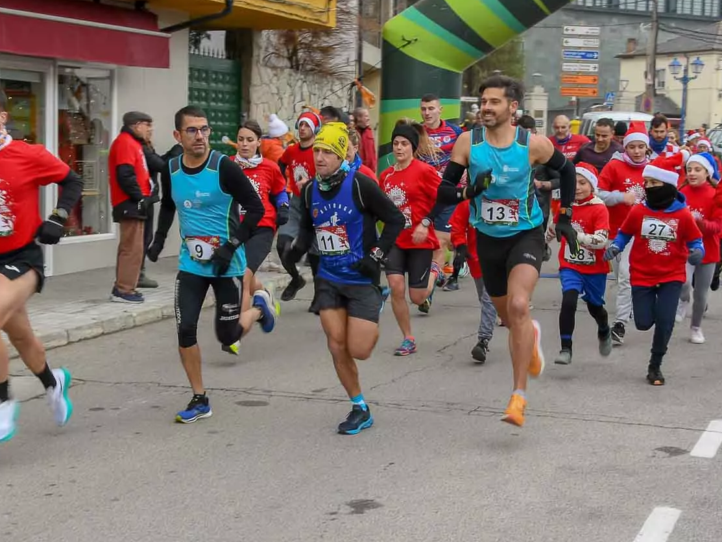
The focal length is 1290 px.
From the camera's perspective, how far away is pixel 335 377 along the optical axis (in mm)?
9294

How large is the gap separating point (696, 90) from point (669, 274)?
69529mm

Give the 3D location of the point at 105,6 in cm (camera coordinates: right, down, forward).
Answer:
(-294, -304, 1473)

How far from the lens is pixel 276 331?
1156cm

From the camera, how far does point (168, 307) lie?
41.2 ft

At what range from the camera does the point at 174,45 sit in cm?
1672

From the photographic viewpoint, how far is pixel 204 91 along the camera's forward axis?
17823mm

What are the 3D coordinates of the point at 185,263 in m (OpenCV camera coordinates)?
(-1.06, -0.05, 7.69)

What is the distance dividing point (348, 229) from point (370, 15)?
1643 centimetres

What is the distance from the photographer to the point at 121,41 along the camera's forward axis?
14.6m

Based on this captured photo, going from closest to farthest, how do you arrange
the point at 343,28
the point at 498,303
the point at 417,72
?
the point at 498,303, the point at 417,72, the point at 343,28

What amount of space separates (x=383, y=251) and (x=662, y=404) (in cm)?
225

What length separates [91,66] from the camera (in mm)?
15376

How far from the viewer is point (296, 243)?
7.88 metres

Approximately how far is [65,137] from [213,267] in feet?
26.8

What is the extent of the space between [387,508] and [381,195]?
7.31ft

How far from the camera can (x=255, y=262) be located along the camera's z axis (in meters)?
7.78

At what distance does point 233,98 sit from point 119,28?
13.8 ft

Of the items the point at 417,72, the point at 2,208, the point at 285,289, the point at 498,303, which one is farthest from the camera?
the point at 417,72

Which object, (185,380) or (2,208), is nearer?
(2,208)

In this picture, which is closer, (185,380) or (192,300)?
(192,300)

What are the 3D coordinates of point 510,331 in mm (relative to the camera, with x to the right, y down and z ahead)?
(843, 342, 7328)
